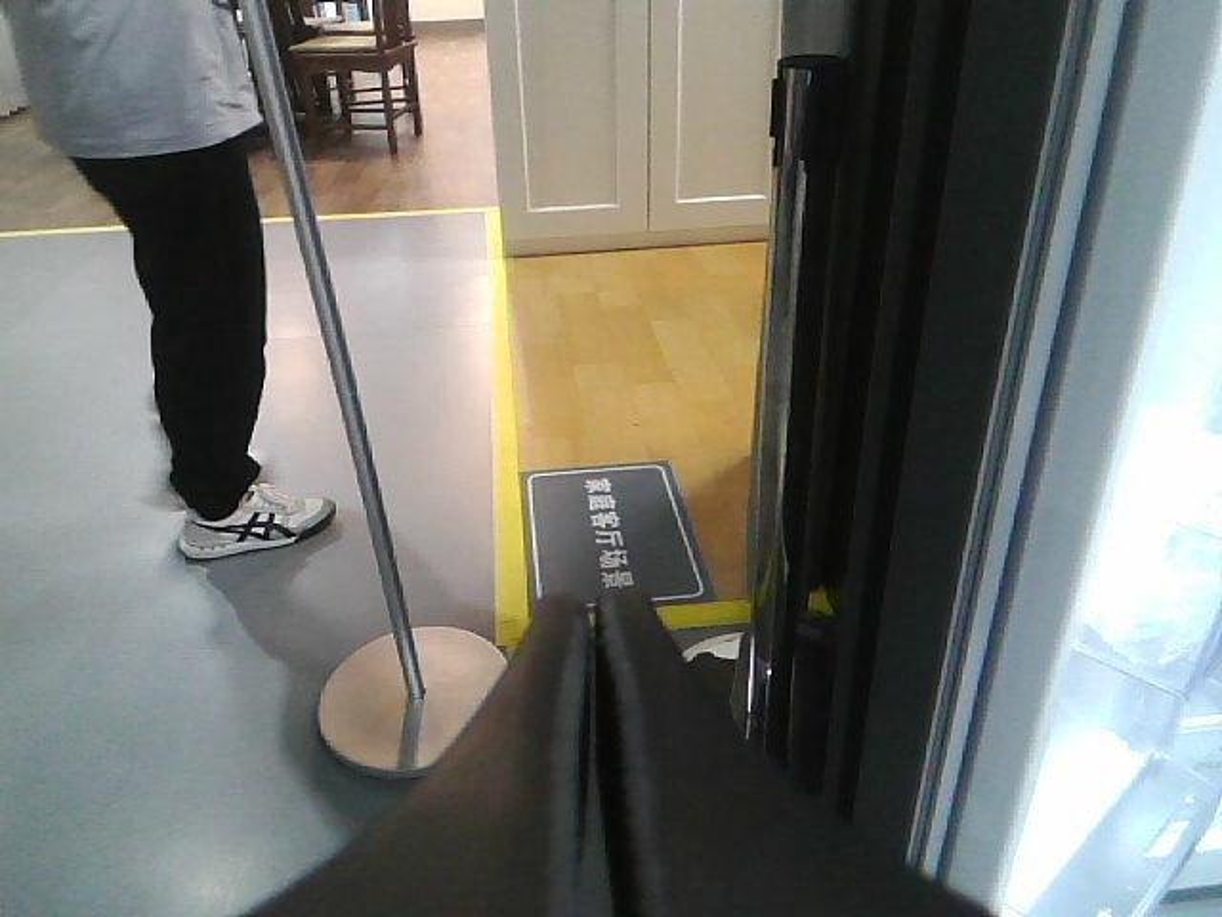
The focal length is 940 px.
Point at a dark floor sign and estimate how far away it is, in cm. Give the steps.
Position in the image: (608, 526)
Endpoints: (530, 543), (690, 531)
Apparent span = sqrt((690 - 530)^2 + (543 - 531)^2) = 160 px
Real span: about 29.7 cm
Depth = focal length * real span / apparent span = 940 * 29.7 / 160 = 174.5 cm
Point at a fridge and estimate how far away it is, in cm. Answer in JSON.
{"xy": [982, 654], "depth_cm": 46.6}
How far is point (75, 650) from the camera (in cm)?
155.2
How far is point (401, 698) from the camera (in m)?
1.36
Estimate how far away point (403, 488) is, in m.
1.93
